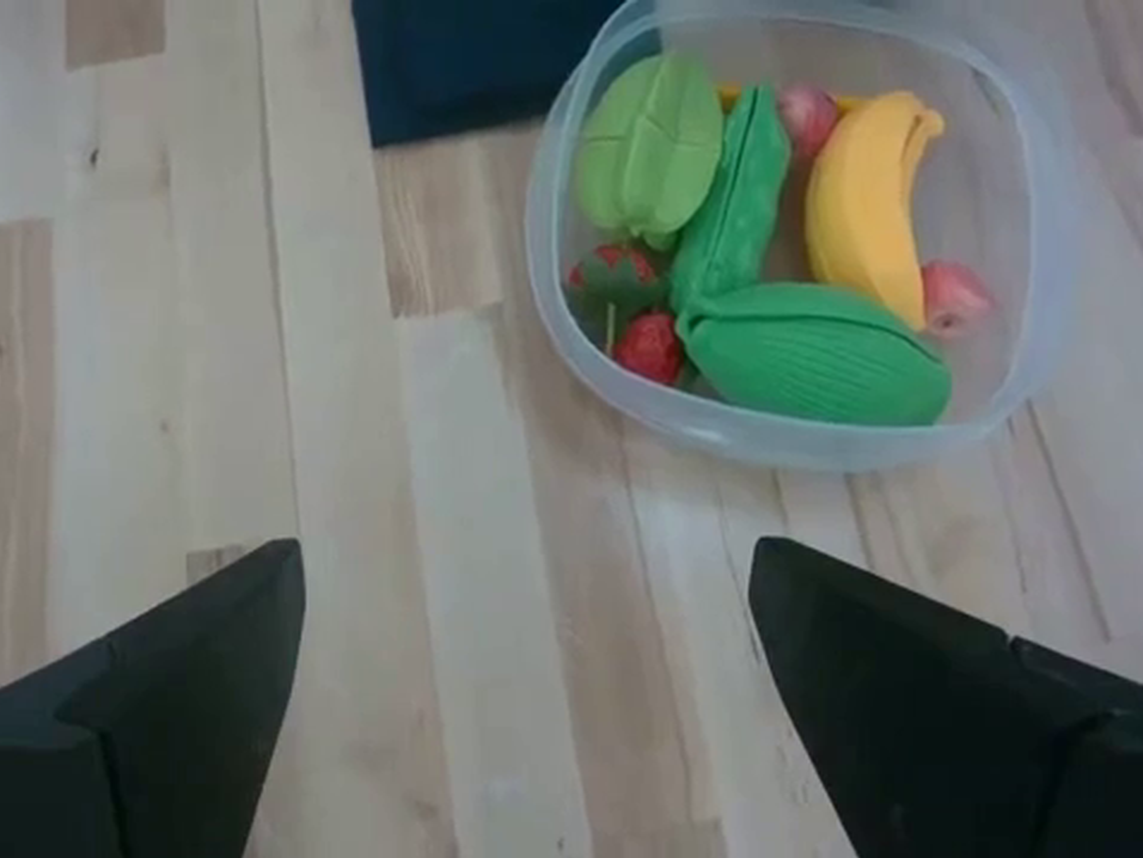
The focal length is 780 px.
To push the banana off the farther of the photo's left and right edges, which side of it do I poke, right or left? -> right
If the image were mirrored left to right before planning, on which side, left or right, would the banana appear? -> left
